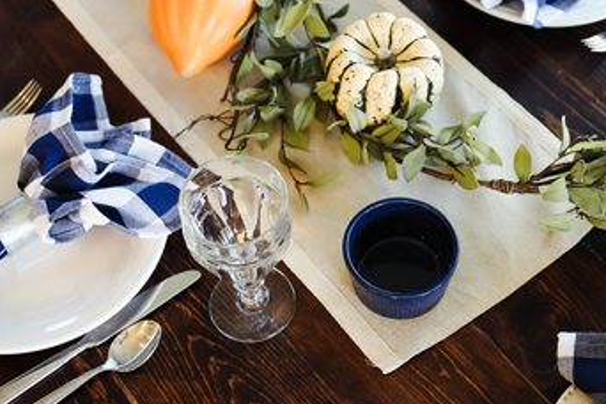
The white dinner plate near x=20, y=279 has a depth from the camera of 1075mm.
The z-distance from the camera to the cream table runner is 1235mm.
The camera sees the silver knife near x=84, y=344 at a depth of 1040mm.
In this photo, of the spot at pixel x=369, y=98 and the clear glass goblet near x=241, y=243, the more distant one is the spot at pixel x=369, y=98.
Between the spot at pixel x=472, y=369 and the spot at pixel x=220, y=78, the greater distance from the camera belongs to the spot at pixel x=220, y=78.
The scene depth at the folded napkin near x=59, y=190 is 1086mm.
The spot at pixel x=174, y=349 appears at a camera distance of 1054mm.
